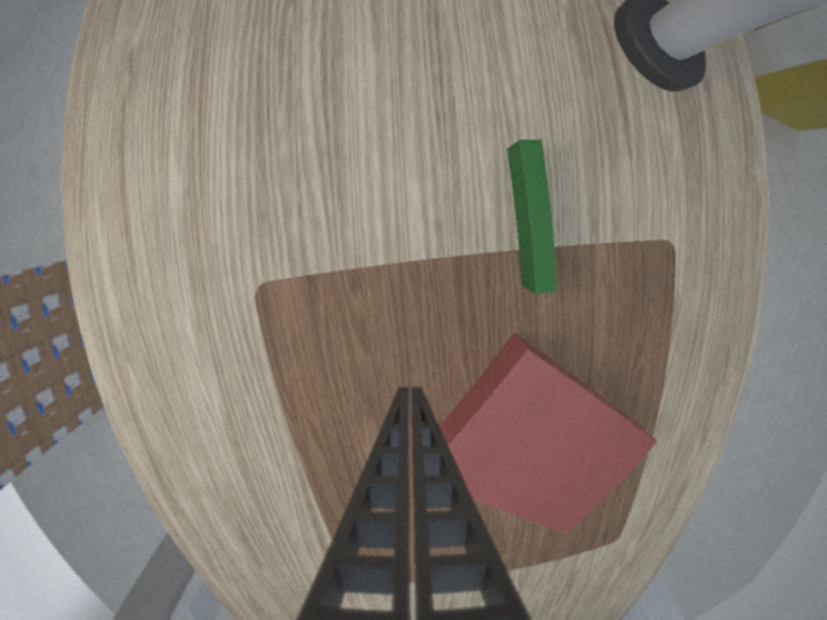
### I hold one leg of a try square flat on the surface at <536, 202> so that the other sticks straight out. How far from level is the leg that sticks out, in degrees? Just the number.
90

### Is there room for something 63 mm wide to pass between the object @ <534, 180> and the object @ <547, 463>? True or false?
false

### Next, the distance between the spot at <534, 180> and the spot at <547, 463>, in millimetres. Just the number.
198

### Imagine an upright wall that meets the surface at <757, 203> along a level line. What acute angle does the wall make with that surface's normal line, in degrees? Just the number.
0

